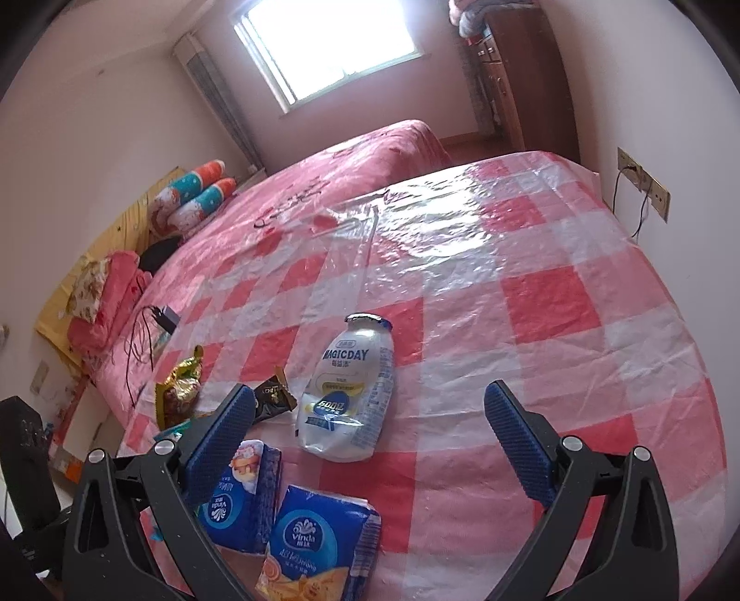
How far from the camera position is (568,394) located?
0.376 feet

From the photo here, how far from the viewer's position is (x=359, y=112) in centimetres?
211.7

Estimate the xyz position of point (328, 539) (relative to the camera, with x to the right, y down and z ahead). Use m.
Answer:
(-0.020, 0.107, 0.097)

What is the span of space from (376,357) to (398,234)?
159 mm

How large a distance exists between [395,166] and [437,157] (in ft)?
1.873

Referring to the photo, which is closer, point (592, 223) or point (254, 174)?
point (592, 223)

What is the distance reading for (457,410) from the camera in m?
0.139

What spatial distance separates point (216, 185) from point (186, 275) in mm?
1262

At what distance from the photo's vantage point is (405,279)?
231 millimetres

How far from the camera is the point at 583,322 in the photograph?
134 mm

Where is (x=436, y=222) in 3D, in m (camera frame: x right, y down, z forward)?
(0.064, -0.083, 0.269)

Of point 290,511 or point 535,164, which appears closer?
point 290,511

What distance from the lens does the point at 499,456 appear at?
112 mm

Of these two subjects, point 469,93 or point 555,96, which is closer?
point 555,96

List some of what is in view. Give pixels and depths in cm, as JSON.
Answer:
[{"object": "crumpled white Magic Day bottle", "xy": [352, 393], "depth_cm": 15.9}]

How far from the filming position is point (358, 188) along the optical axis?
0.735 meters

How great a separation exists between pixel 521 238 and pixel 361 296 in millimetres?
142

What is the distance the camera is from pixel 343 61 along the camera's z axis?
6.022ft
